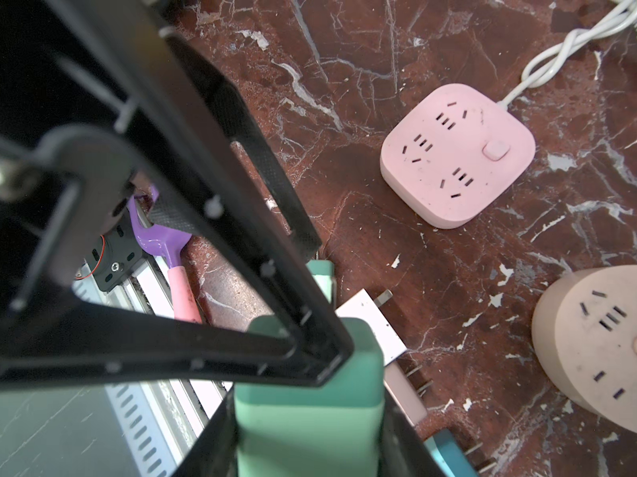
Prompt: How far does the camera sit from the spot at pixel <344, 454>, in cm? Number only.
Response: 7.2

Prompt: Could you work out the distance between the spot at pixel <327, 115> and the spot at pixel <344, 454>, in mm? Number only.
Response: 285

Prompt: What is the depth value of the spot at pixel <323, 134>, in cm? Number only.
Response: 29.0

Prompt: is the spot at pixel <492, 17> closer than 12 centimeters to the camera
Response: No

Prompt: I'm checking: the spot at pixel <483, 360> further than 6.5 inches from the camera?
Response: Yes

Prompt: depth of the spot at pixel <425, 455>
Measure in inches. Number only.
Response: 2.5

